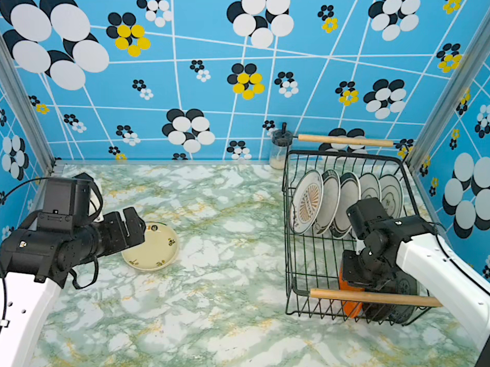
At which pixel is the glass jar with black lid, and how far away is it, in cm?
(282, 137), 115.3 cm
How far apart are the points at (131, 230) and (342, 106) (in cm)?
76.8
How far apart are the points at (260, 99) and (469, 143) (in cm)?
56.4
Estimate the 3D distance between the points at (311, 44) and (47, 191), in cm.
76.4
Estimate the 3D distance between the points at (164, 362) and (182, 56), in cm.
74.6
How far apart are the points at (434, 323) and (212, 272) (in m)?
0.537
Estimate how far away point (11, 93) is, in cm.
102.7
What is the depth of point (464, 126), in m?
1.032
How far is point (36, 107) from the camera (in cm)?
110.5
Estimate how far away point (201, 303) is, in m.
0.932
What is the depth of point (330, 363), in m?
0.843
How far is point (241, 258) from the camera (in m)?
1.012
